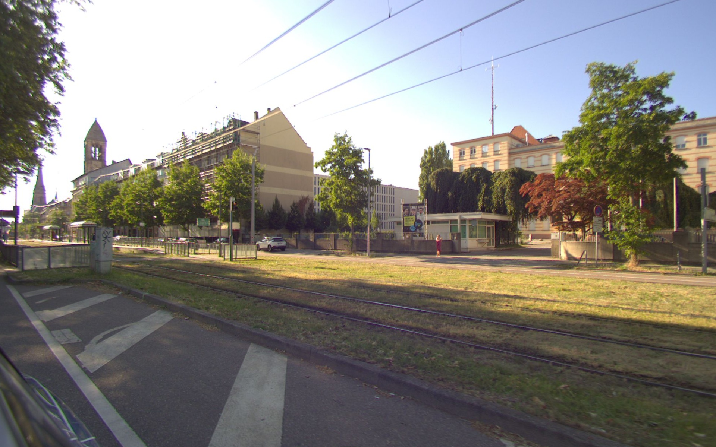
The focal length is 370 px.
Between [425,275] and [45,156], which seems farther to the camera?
[45,156]

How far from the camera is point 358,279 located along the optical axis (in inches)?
490

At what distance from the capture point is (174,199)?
54.4 metres

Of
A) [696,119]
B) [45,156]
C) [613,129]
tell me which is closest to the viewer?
[613,129]

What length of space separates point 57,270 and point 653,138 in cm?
2570

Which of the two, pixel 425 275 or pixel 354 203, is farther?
pixel 354 203

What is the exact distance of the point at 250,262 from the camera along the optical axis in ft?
69.2

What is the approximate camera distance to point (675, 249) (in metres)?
20.3

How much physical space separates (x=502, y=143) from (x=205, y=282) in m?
76.5

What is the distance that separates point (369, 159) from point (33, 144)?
35.7m

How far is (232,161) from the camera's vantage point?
46.0 meters

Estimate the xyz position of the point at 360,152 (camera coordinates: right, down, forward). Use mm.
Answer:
(620, -5623, 30857)

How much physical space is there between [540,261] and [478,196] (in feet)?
41.4

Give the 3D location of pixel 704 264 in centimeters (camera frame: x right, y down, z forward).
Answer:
(1850, 217, 1956)

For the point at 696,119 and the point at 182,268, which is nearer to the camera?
the point at 182,268

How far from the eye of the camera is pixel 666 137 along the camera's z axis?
18179 mm

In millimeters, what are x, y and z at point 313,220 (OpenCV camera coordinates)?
(-6284, -295, 60533)

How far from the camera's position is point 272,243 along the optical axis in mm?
38724

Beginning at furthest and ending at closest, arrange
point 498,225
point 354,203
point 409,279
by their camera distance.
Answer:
point 498,225, point 354,203, point 409,279

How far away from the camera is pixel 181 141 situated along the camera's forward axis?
219 feet

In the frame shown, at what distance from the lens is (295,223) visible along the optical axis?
187 ft

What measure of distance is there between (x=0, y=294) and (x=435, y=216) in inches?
1194

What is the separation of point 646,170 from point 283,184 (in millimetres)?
48856
